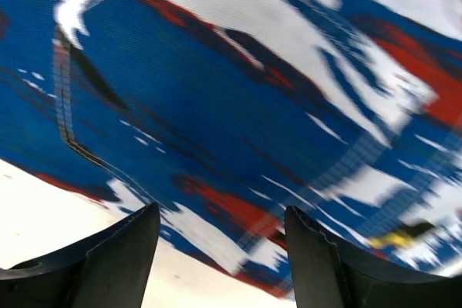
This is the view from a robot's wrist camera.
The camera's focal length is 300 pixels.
required lateral move for the fabric located at (242, 128) ... Right
approach-axis distance from the jaw tips to the fabric located at (242, 128) ... 57 millimetres
